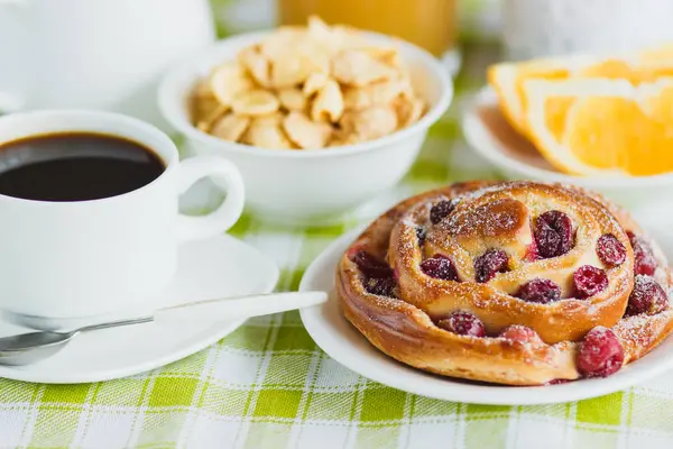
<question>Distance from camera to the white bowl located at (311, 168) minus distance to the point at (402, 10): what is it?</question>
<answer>My estimate is -12.8 cm.</answer>
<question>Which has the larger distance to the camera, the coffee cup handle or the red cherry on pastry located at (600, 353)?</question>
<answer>It's the coffee cup handle.</answer>
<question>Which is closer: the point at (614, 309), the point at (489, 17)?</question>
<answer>The point at (614, 309) is closest.</answer>
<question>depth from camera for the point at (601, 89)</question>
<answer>66.0 cm, roughly.</answer>
